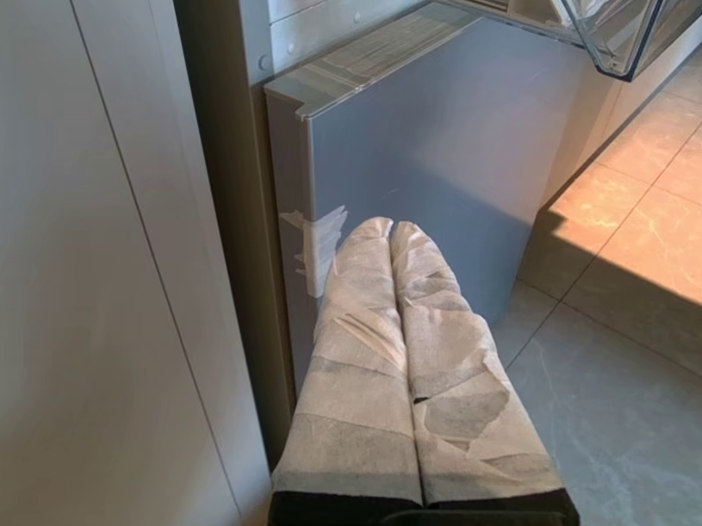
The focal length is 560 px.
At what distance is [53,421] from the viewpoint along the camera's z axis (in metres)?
0.441

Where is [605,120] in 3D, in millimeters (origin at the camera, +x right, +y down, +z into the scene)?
(663, -371, 1485)

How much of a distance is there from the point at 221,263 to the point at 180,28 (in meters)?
0.206

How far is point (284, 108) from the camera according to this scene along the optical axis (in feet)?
1.322

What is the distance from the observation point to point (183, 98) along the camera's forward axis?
39.2cm

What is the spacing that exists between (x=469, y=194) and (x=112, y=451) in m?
0.492

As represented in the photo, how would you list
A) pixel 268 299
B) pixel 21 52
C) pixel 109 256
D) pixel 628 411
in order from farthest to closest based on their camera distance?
1. pixel 628 411
2. pixel 268 299
3. pixel 109 256
4. pixel 21 52

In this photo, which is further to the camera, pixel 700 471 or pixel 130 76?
pixel 700 471

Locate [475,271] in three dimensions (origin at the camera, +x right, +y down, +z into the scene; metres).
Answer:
(0.198, 0.013, 0.907)

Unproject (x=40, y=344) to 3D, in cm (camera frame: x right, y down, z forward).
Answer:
(-22.0, 5.8, 39.4)

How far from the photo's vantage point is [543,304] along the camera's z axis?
1.302 meters

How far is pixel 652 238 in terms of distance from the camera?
4.819ft

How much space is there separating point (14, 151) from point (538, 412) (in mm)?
1039

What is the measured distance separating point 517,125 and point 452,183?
6.10 inches

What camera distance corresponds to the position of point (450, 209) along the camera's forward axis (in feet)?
2.236

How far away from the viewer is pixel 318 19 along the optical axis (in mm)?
444

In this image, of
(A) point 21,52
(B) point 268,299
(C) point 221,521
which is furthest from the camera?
(C) point 221,521

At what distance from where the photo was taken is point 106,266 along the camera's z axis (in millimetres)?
407

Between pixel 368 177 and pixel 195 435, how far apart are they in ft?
1.163

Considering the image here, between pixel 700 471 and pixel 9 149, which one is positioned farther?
pixel 700 471

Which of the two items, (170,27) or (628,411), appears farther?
(628,411)

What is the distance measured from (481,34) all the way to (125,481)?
55.6 centimetres

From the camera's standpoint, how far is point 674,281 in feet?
4.466
